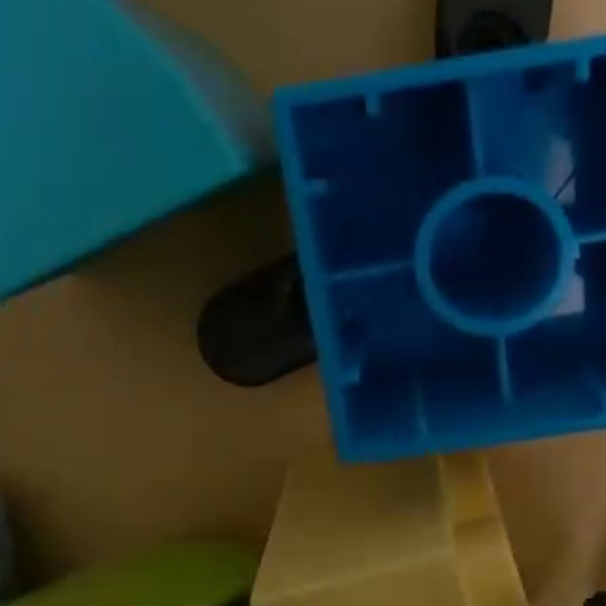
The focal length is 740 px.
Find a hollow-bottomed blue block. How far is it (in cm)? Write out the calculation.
Pixel: (491, 202)
Endpoints: (476, 56), (534, 437)
Span in the image = sqrt((534 - 476)^2 + (437 - 56)^2) = 385 px
Real span ≈ 3.2 cm
Distance = focal length * real span / span in the image = 740 * 3.2 / 385 = 6.2 cm
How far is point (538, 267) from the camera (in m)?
0.065
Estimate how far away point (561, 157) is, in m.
0.070
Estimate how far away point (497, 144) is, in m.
0.066
